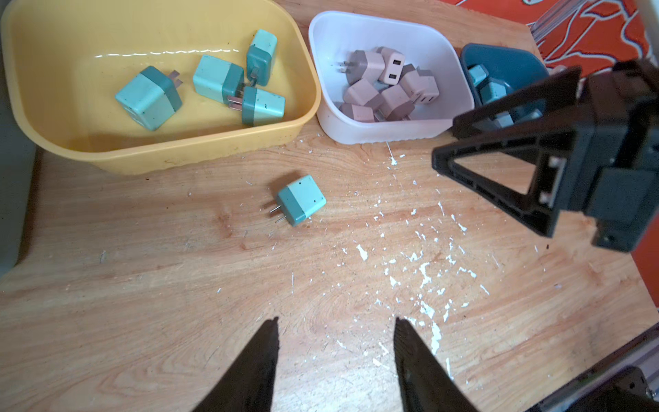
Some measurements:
the yellow bin seen at (200, 157) from gripper fingertips	0.218 meters.
